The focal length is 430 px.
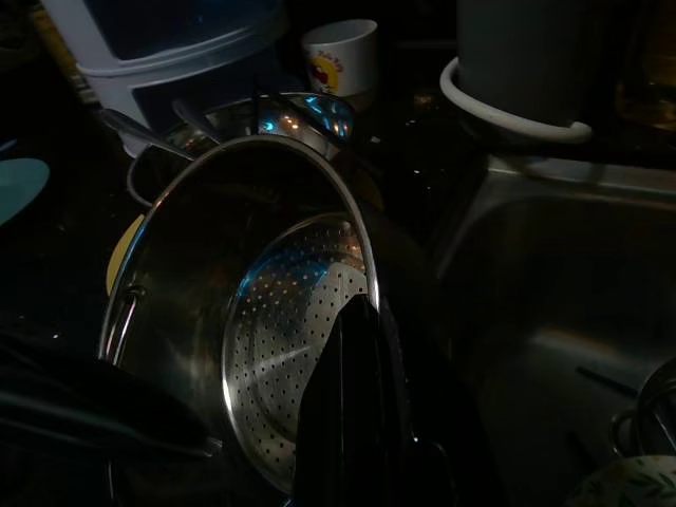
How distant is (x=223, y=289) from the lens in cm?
21.2

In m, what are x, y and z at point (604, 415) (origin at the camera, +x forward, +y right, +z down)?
(0.404, 0.255, 0.160)

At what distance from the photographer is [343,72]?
44.5 centimetres

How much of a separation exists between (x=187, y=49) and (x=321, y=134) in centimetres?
17.8

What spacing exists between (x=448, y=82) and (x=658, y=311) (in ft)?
0.916

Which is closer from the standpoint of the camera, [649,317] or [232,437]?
[232,437]

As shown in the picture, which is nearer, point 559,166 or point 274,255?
point 274,255

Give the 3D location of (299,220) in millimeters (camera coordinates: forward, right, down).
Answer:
(195, -16, -12)

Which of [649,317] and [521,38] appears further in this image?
[649,317]

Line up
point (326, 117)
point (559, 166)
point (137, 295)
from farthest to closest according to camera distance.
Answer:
point (559, 166)
point (326, 117)
point (137, 295)

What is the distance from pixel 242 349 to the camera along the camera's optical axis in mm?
209

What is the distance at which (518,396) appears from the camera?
42.9 cm

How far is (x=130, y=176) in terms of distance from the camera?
307mm

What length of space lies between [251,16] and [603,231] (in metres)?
0.382

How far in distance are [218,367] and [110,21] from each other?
0.334 meters

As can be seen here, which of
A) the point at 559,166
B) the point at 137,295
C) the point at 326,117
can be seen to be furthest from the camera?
the point at 559,166

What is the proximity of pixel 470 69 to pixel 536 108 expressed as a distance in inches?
2.47

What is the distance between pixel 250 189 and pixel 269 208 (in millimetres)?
14

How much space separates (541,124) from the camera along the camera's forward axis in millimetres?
316

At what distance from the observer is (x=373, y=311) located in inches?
3.50

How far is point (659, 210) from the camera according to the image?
1.114 ft

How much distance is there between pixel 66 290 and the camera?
34.1cm

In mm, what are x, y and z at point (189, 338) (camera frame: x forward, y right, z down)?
(205, -70, 44)
